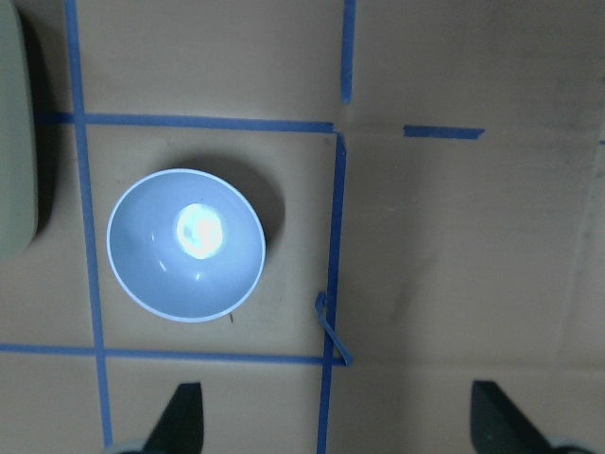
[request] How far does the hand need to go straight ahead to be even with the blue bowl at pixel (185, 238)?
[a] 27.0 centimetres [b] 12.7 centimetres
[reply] a
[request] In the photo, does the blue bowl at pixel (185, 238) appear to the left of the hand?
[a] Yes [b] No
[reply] a
